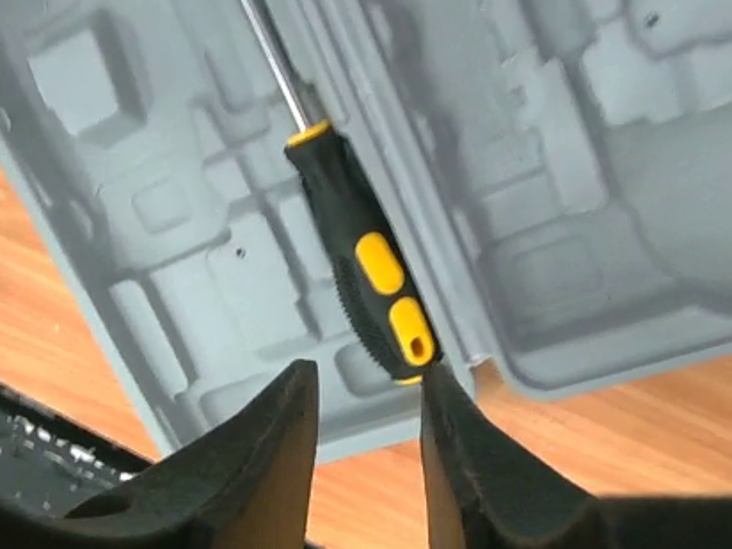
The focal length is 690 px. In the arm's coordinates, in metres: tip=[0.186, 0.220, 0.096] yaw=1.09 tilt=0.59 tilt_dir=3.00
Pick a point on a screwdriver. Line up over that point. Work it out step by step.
Screwdriver: pixel (377, 290)
Where the gripper would land: (422, 291)
Gap right in the picture: about -0.012 m
Gap up in the picture: about 0.001 m
Picture right, in the arm's axes = (cos(yaw), sin(yaw)) = (cos(1.09), sin(1.09)) = (0.462, 0.887)
Picture up, in the arm's axes = (-sin(yaw), cos(yaw)) = (-0.887, 0.462)
Move = gap right * picture right + gap up * picture up = -0.012 * (0.462, 0.887) + 0.001 * (-0.887, 0.462) = (-0.006, -0.010) m
New position = tip + move = (0.186, 0.220) + (-0.006, -0.010) = (0.180, 0.210) m
Distance to move = sqrt((-0.006)^2 + (-0.010)^2) = 0.012 m
Already lined up (within 0.02 m)? 0.012 < 0.02, so yes
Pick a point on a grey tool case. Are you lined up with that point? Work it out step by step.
Grey tool case: pixel (622, 98)
Where the gripper would land: (422, 291)
Gap right in the picture: about 0.054 m
Gap up in the picture: about 0.057 m
Picture right, in the arm's axes = (cos(yaw), sin(yaw)) = (cos(1.09), sin(1.09)) = (0.462, 0.887)
Picture up, in the arm's axes = (-sin(yaw), cos(yaw)) = (-0.887, 0.462)
Move = gap right * picture right + gap up * picture up = 0.054 * (0.462, 0.887) + 0.057 * (-0.887, 0.462) = (-0.026, 0.074) m
New position = tip + move = (0.186, 0.220) + (-0.026, 0.074) = (0.160, 0.294) m
Distance to move = sqrt((-0.026)^2 + 0.074^2) = 0.078 m
Lined up (within 0.02 m)? 0.078 >= 0.02, so no
